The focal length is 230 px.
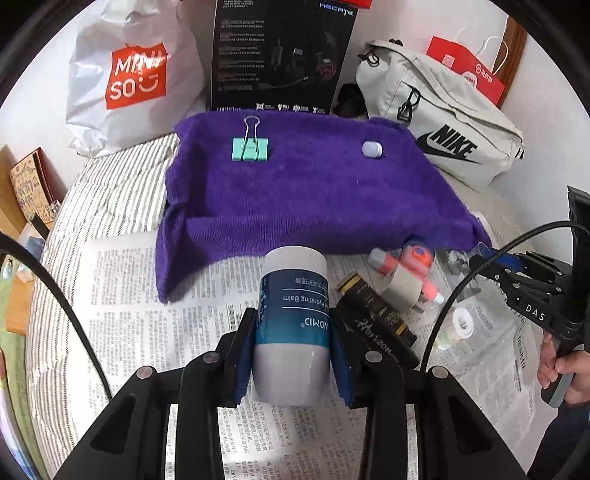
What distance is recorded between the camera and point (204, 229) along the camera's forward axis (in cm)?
15.1

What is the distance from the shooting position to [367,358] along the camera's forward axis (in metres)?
0.073

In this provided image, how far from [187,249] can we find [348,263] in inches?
5.23

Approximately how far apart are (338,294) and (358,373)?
0.110m

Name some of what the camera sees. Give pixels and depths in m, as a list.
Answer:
- balm jar (293, 318): 0.090 m
- green clip (251, 148): 0.240 m
- purple towel (313, 196): 0.227 m
- small white cap (372, 148): 0.280 m

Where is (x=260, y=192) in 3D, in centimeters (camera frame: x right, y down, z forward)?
(-3.1, -6.4, 21.8)

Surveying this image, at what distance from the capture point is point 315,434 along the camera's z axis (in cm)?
11.4

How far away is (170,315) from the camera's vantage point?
0.480 feet

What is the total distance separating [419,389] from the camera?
0.198 ft

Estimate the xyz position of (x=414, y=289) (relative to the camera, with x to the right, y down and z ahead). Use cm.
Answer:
(9.8, 2.6, 16.0)

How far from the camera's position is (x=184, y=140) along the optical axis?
211mm

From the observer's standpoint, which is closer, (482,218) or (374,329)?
(374,329)

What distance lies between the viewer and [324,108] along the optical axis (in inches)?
13.30

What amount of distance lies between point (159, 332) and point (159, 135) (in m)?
0.289

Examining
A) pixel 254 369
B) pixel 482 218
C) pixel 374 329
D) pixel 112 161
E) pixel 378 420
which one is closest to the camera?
pixel 378 420

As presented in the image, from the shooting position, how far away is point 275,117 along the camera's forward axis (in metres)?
0.269

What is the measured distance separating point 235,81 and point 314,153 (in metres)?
0.179

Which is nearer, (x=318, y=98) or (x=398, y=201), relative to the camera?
(x=398, y=201)
